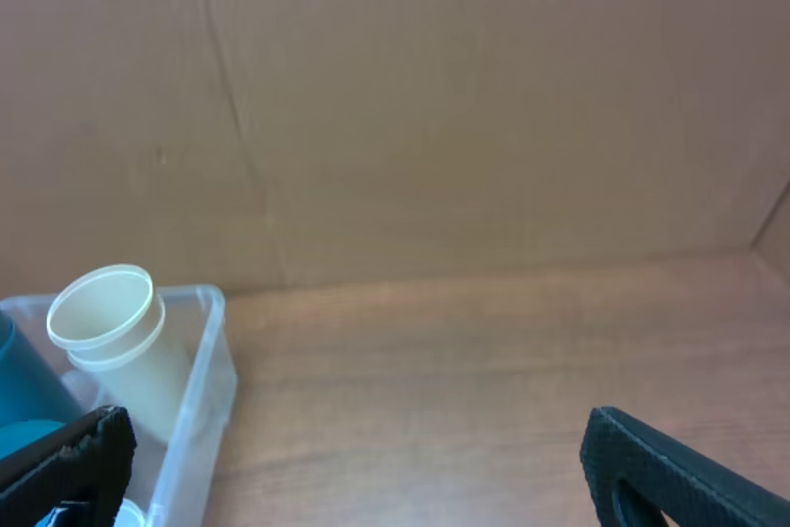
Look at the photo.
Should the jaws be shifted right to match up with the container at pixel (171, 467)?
No
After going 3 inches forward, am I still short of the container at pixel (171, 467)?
Yes
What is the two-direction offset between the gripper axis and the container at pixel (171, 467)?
5.6 inches left, then 9.2 inches down
